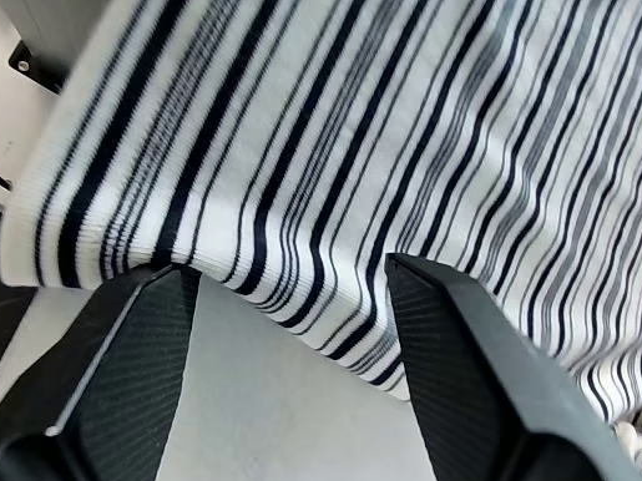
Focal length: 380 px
Q: Guess how far point (337,76) is from the lens. Tell me briefly.
A: About 4.2 in.
Q: Which of the two, point (484,168) or point (1,263), is further from the camera? Answer in a sentence.
A: Point (484,168) is more distant.
Q: Give the depth of point (257,45) relative to the camera. Answer in a sentence.
A: That's 3.8 in.
Q: Need to know if point (456,19) is further from the camera than point (111,116).
A: Yes
Q: I need the actual distance from point (257,45) to point (337,76), not the on-screen one. Tell me briefly.
A: Approximately 0.9 in.
Q: I want to know how far point (455,131) is from the camera. Tell me briefly.
A: Somewhere near 5.1 in.
